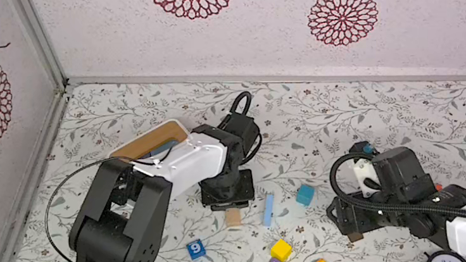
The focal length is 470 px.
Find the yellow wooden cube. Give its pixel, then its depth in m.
(282, 251), 0.916 m
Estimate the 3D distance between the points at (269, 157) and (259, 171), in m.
0.045
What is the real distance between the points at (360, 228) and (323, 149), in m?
0.349
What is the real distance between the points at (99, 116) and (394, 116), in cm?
73.3
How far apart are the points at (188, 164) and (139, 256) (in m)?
0.142
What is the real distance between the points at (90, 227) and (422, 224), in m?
0.421
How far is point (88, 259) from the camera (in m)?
0.571
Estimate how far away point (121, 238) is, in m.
0.546
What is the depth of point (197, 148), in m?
0.679
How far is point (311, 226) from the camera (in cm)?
97.4
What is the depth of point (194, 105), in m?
1.187
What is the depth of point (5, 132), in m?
1.036
